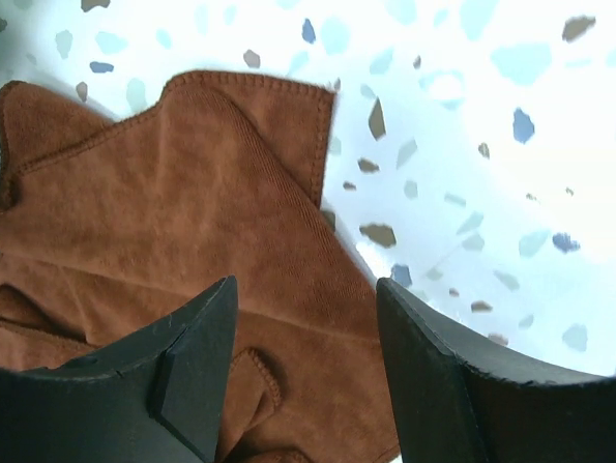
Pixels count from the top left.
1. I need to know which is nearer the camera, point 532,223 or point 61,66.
point 532,223
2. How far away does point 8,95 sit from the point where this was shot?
24 cm
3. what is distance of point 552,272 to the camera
19 cm
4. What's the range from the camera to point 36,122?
24 cm
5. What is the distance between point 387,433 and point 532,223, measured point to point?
14 cm
